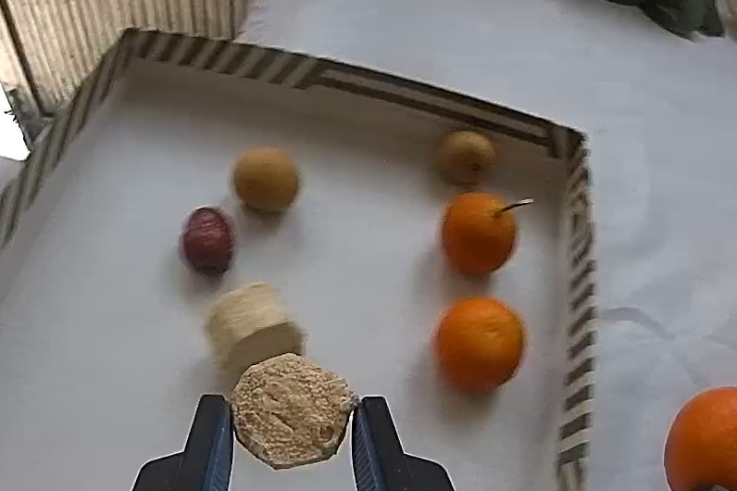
Estimate the camera's range to the round beige fruit chunk near (293, 409).
A) 5 in
B) 21 in
C) 45 in
D) 10 in
A) 5 in
Width of the round beige fruit chunk near (293, 409) greater than 1.4 in?
A) No
B) Yes
A) No
How far is the striped tray from where the picture was taken?
A) 10 in
B) 5 in
C) 18 in
A) 10 in
